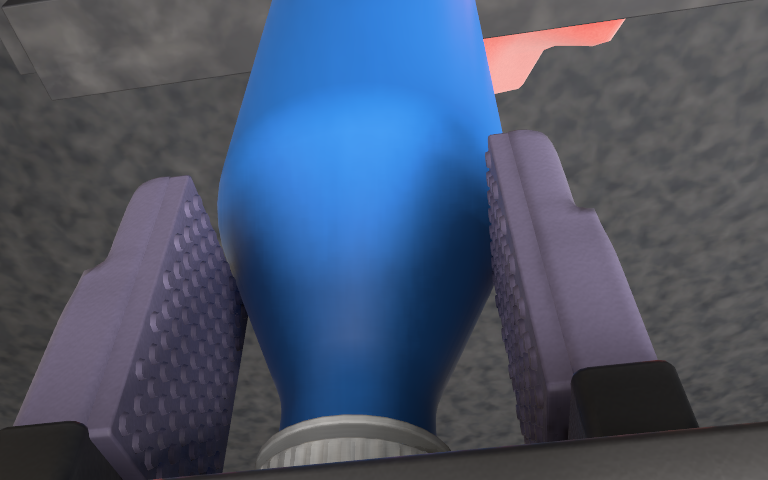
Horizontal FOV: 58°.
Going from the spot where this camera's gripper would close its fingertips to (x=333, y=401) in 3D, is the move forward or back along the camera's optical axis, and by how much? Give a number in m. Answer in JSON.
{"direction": "back", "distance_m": 0.027}

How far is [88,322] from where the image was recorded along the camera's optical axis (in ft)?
0.313

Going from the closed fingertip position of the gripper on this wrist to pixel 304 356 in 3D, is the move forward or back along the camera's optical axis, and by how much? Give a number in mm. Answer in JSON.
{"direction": "back", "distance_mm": 19}

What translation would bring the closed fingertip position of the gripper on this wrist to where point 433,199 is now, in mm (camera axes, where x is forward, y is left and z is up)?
(-8, -14, 6)

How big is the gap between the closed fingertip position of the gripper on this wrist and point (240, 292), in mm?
26

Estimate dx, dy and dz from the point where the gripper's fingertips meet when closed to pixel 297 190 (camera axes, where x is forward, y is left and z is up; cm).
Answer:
(-0.8, 1.0, 0.8)

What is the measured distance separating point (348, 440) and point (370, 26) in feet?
0.303

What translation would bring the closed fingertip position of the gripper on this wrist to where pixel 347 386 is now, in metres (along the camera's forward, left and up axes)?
(-0.026, 0.000, -0.024)

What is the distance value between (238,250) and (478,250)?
0.046m

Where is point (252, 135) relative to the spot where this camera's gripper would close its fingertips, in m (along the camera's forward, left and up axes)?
(0.004, 0.020, 0.019)

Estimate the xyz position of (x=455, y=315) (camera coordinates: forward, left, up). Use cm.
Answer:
(12.2, -1.3, -1.3)

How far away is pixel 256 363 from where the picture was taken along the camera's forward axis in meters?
1.861

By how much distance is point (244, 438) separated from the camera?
83.18 inches

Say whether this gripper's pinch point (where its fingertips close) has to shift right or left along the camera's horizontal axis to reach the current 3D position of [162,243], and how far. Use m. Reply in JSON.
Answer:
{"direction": "left", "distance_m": 0.029}

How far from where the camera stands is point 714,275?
5.465 feet

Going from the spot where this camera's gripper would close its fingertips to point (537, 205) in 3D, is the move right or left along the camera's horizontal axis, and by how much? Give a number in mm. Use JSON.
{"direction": "right", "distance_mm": 28}

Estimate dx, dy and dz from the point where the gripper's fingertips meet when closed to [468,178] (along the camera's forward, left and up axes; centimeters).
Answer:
(-0.1, -2.2, 1.0)

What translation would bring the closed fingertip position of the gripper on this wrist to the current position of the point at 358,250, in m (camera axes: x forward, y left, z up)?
(-0.015, -0.001, -0.003)

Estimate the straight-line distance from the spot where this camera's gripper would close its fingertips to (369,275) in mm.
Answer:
18

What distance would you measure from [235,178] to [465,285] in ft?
0.163
